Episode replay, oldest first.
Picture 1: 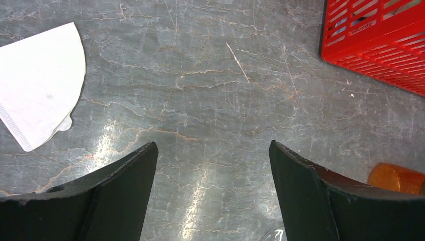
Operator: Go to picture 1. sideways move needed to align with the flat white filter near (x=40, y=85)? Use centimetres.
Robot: left by 20.1 centimeters
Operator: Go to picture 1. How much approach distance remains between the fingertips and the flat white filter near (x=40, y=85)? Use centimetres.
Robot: ~10.9 centimeters
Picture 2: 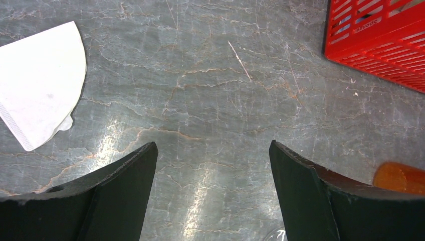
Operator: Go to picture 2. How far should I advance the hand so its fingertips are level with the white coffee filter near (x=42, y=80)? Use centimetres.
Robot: ~11.3 centimeters
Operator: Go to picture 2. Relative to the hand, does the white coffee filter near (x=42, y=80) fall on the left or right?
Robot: left
